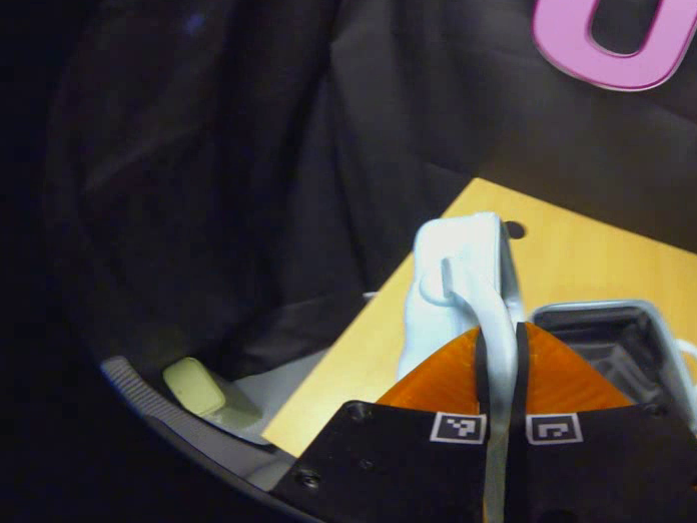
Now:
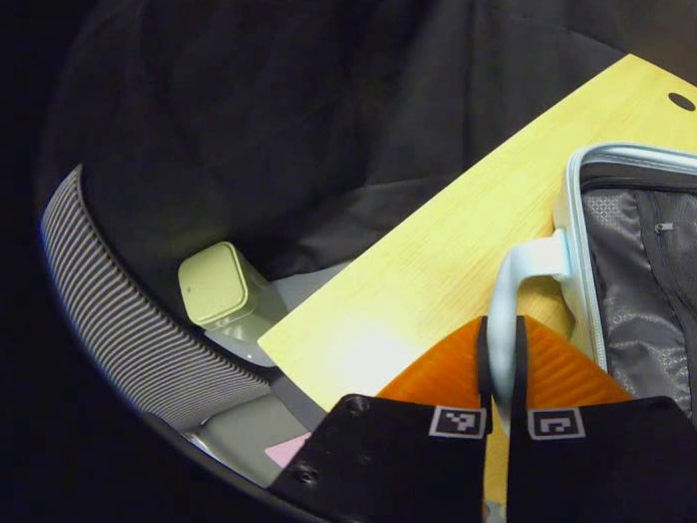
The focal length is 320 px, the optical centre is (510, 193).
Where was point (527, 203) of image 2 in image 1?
[372, 366]
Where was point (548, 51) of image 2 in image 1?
[407, 178]
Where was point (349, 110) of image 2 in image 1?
[254, 255]
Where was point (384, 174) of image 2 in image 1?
[296, 296]
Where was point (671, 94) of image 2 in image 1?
[507, 223]
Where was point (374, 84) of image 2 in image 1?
[268, 231]
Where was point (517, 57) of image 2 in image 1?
[383, 185]
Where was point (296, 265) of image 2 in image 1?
[247, 368]
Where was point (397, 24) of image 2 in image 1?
[274, 180]
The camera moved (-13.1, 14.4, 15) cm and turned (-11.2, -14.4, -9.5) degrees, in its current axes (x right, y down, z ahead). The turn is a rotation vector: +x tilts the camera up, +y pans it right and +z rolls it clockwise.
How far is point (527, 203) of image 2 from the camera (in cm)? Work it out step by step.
Match in image 1: (372, 366)
Lens distortion: too large to triangulate
Depth by eye ≈ 25.3 cm
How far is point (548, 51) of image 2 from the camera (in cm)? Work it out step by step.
Match in image 1: (407, 178)
Lens distortion: too large to triangulate
Depth by eye ≈ 68.9 cm
